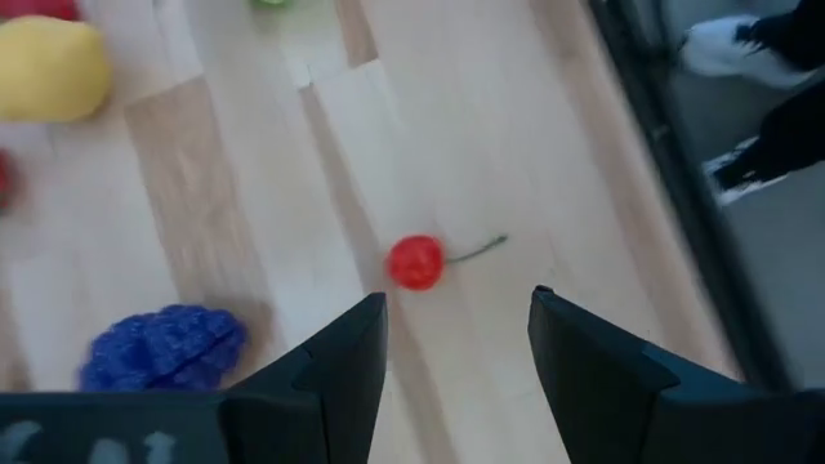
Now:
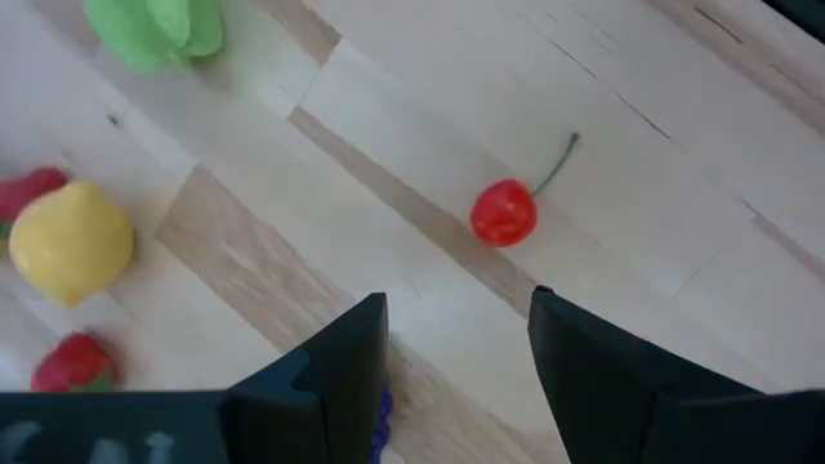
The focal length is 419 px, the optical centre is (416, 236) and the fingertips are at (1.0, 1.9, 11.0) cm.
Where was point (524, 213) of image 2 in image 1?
[430, 269]
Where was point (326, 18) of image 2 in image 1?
[376, 36]
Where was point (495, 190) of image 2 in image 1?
[419, 241]
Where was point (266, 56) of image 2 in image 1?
[312, 32]
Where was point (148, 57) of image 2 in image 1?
out of view
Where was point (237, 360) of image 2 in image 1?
[129, 268]
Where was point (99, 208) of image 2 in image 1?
[92, 57]
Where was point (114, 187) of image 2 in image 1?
[116, 46]
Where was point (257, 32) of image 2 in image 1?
[316, 11]
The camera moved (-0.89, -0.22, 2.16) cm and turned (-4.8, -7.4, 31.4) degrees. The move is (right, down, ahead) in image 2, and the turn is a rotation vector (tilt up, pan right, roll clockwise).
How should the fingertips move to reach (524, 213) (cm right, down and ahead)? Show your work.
Same point in image 1: (430, 269)
Lens distortion: small
Corrected for the turn = (430, 269) rotated by (4.8, 7.4, -31.4) degrees = (488, 209)
Disparity in x = 488 - 524 = -36 px
Pixels from centre = 488 - 416 = 72 px
Depth = (focal length × move right - pixels from centre × move ahead) / disparity = (419 × (-0.89) - 72 × 2.16) / (-36) = (-372.91 - 155.52) / (-36) = -528.43 / (-36) = 14.7 cm
Right of the camera = (x - centre x) × depth / focal length = (524 - 416) × 14.7 / 419 = 3.8 cm
Down from the camera = (y - centre y) × depth / focal length = (213 - 236) × 14.7 / 419 = -0.8 cm
Offset = (right, down, depth) - fingertips = (3.8, -0.8, 14.7) - (1.0, 1.9, 11.0) = (2.8, -2.7, 3.7) cm
Between the fingers? no
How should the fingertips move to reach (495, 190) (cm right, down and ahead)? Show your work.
Same point in image 1: (419, 241)
Lens distortion: small
Corrected for the turn = (419, 241) rotated by (4.8, 7.4, -31.4) degrees = (464, 190)
Disparity in x = 464 - 495 = -31 px
Pixels from centre = 464 - 416 = 48 px
Depth = (focal length × move right - pixels from centre × move ahead) / disparity = (419 × (-0.89) - 48 × 2.16) / (-31) = (-372.91 - 103.68) / (-31) = -476.59 / (-31) = 15.4 cm
Right of the camera = (x - centre x) × depth / focal length = (495 - 416) × 15.4 / 419 = 2.9 cm
Down from the camera = (y - centre y) × depth / focal length = (190 - 236) × 15.4 / 419 = -1.7 cm
Offset = (right, down, depth) - fingertips = (2.9, -1.7, 15.4) - (1.0, 1.9, 11.0) = (1.9, -3.6, 4.4) cm
Between the fingers? no
